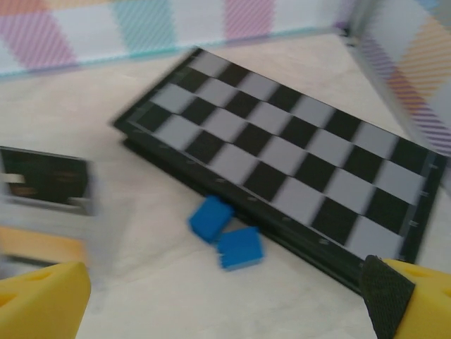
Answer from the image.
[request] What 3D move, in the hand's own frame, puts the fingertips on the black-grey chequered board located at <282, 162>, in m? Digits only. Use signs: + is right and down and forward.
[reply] 0.064, 0.056, 0.212
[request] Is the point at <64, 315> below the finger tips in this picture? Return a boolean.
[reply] True
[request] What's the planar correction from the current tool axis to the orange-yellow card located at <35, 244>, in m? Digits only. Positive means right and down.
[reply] -0.166, 0.092
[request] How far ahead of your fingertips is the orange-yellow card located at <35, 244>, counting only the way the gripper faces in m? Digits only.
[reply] 0.119
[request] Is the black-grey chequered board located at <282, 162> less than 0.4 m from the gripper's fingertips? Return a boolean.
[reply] True
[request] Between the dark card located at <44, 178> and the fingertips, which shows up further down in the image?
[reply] The fingertips
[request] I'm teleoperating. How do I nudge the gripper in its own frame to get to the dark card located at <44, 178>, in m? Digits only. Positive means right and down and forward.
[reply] -0.153, 0.036, 0.137
